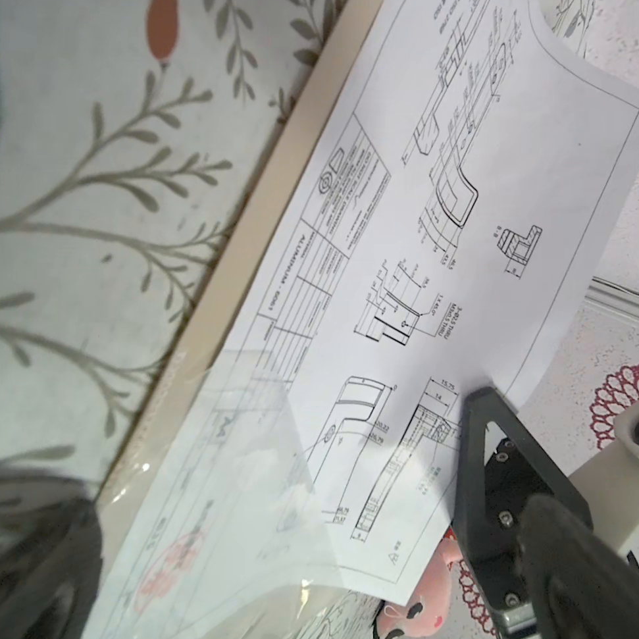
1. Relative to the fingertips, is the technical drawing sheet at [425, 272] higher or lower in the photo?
higher
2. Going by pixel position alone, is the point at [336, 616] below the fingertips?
yes
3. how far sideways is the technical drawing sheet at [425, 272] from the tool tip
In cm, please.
5.0 to the right
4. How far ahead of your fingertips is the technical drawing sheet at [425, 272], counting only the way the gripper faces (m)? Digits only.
0.112
